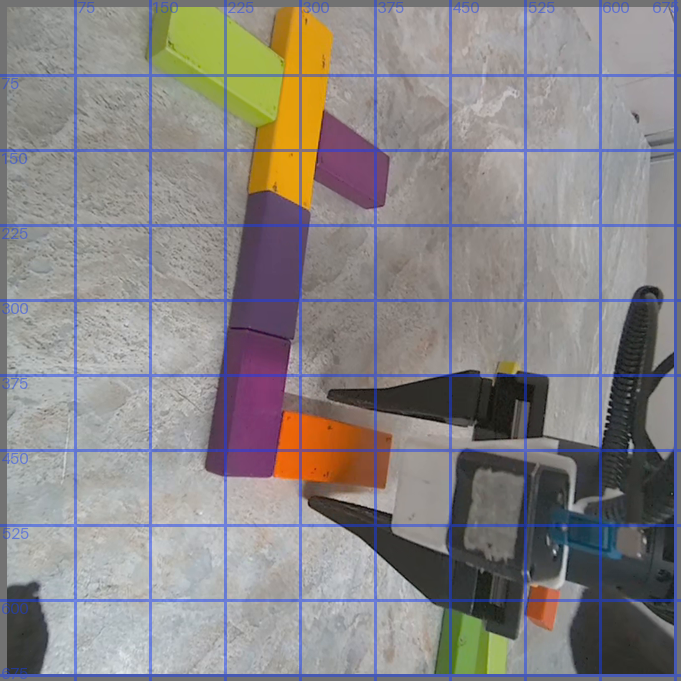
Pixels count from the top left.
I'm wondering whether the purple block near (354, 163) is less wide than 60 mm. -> yes
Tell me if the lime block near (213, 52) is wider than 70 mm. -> no
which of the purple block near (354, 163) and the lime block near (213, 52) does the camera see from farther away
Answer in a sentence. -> Of the purple block near (354, 163) and the lime block near (213, 52), the more remote from the camera is the purple block.
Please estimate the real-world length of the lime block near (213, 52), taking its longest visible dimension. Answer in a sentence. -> Measured along its longest side, the lime block near (213, 52) is about 63 mm.
